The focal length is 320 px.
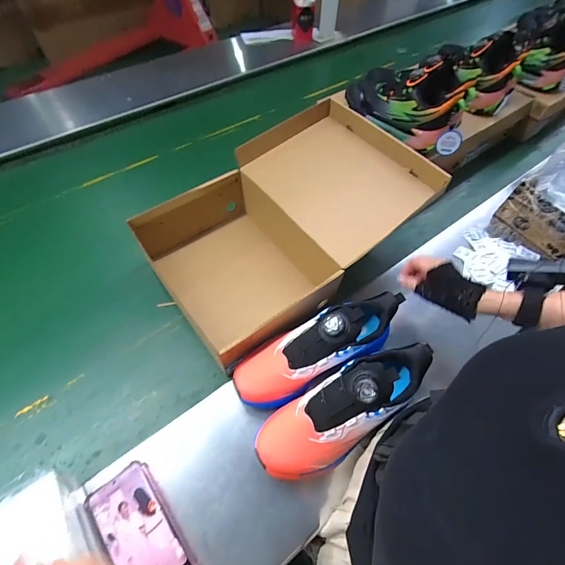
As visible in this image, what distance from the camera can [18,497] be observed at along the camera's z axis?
0.387 m

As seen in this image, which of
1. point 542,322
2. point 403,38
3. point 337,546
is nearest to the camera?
point 337,546

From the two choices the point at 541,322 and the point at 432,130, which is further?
the point at 432,130

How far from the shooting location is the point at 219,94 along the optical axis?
37.14 inches

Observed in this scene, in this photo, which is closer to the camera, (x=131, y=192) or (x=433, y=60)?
(x=433, y=60)

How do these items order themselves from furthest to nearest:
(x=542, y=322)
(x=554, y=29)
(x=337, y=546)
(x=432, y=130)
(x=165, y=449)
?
(x=554, y=29)
(x=432, y=130)
(x=165, y=449)
(x=542, y=322)
(x=337, y=546)

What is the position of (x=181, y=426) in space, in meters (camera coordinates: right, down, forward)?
(-0.155, 0.222, 0.488)

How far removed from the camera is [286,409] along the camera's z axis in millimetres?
442

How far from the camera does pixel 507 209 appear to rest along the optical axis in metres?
0.703

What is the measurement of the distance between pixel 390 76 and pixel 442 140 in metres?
0.197

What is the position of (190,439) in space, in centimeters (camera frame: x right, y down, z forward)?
(-13.8, 23.7, 47.8)

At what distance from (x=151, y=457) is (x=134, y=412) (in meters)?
0.091

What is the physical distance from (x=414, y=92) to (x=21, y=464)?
3.048 feet

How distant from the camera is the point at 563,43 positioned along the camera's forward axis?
84.1cm

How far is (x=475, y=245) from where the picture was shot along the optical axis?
676 mm

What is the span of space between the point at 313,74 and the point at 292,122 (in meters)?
0.625

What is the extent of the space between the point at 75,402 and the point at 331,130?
28.02 inches

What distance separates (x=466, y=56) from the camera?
743 mm

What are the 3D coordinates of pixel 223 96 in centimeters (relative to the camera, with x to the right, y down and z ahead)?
(-17.6, -55.6, 95.0)

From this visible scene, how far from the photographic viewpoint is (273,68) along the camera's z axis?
1013mm

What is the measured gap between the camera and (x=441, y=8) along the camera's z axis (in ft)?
4.490

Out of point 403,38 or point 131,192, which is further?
point 403,38

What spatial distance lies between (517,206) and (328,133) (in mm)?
437
